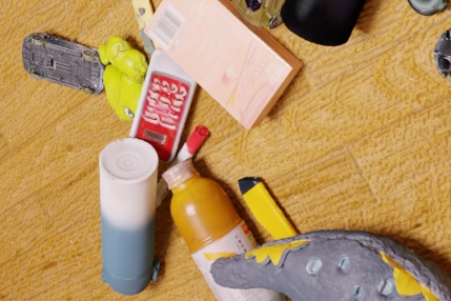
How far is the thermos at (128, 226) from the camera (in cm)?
110.2
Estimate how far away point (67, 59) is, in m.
1.121
